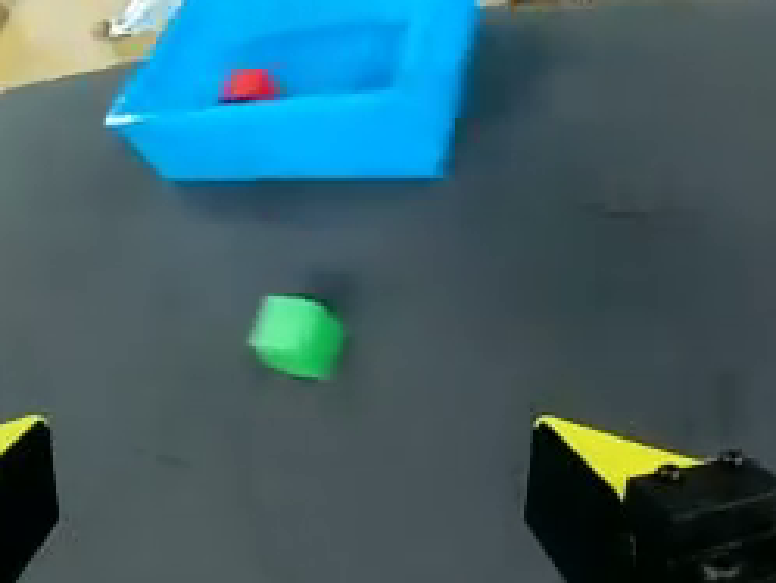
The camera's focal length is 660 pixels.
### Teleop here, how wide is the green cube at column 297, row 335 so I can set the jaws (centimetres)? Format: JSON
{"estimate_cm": 4.3}

